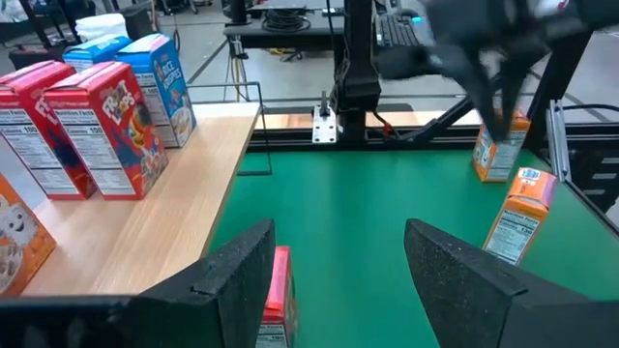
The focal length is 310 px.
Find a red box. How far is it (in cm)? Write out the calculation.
Pixel: (95, 101)
Edges: (82, 71), (143, 194)
Apparent size = sqrt((143 - 82)^2 + (194 - 71)^2) = 137 px
Real size: about 12.6 cm
Distance from the camera = focal length * real size / apparent size = 310 * 12.6 / 137 = 28.5 cm
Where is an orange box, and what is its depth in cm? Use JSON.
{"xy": [525, 209], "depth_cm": 34.0}
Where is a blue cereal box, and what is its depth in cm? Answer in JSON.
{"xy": [95, 51], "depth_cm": 34.8}
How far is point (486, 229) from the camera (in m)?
0.467
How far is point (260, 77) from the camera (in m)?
3.201
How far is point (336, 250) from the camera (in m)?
0.448
